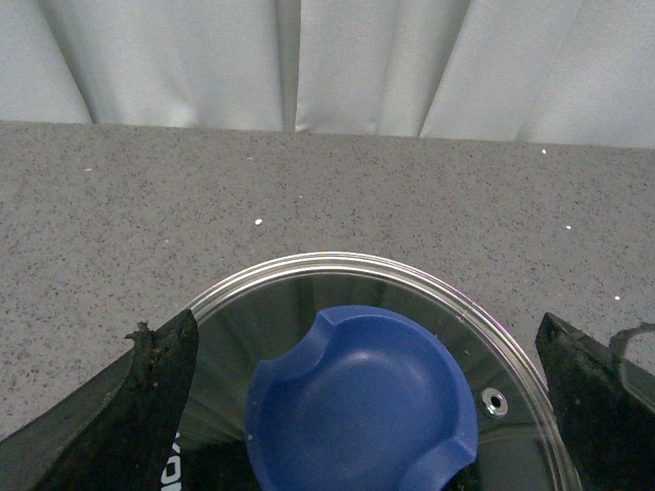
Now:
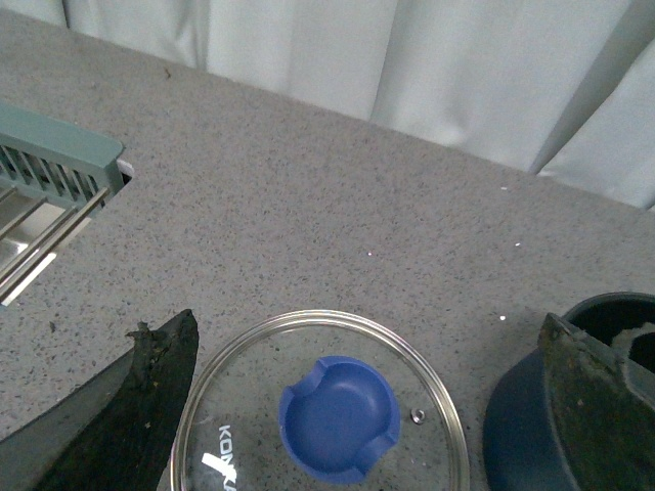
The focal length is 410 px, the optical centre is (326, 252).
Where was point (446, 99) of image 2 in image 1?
[151, 75]
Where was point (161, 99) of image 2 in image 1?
out of view
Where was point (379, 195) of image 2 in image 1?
[83, 213]
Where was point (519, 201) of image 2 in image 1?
[264, 169]
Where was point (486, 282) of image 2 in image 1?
[209, 283]
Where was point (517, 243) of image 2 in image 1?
[255, 222]
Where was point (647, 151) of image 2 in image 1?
[380, 77]
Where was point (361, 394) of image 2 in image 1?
moved
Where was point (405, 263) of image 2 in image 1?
[104, 290]
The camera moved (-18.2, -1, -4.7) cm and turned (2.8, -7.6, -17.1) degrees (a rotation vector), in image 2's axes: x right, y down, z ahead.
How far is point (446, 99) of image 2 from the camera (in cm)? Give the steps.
In image 1: (151, 75)
Lens distortion: small
Without the rotation = (151, 75) rotated by (-2.8, 7.6, 17.1) degrees = (267, 71)
Disparity in x = 267 - 446 = -179 px
Pixels from centre = 267 - 326 = -59 px
Depth = (focal length * move right - pixels from centre * move ahead) / disparity = (410 * (-18.2) - (-59) * (-4.7)) / (-179) = (-7462 - 277.3) / (-179) = -7739.3 / (-179) = 43.2 cm
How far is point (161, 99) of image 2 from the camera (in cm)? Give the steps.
In image 1: out of view, so can't triangulate
Estimated depth ≈ 43.4 cm
